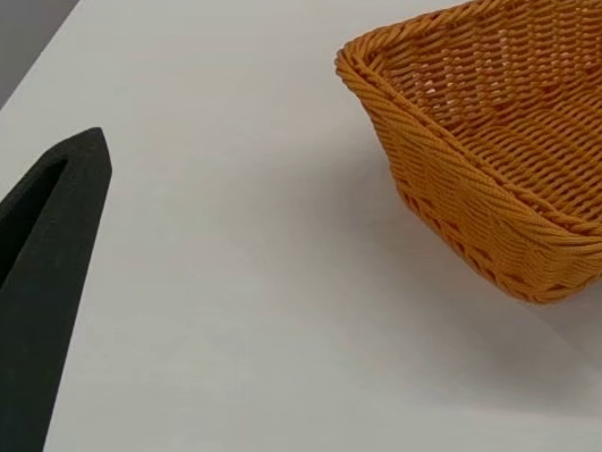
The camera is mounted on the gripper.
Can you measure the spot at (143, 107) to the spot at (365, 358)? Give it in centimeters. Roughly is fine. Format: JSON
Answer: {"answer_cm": 24}
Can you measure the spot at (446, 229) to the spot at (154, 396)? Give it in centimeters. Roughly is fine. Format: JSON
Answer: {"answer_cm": 17}
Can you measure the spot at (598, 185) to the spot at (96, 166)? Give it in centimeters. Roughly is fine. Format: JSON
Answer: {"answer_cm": 39}
